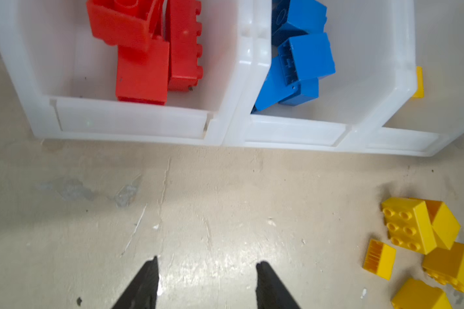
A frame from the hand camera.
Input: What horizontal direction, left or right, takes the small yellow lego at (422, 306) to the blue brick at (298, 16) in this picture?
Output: left
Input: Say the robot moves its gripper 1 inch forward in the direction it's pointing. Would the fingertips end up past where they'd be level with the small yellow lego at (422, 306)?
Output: no
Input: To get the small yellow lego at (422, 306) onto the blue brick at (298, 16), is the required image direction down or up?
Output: up
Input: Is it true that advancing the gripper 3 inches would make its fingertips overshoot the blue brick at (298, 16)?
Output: no
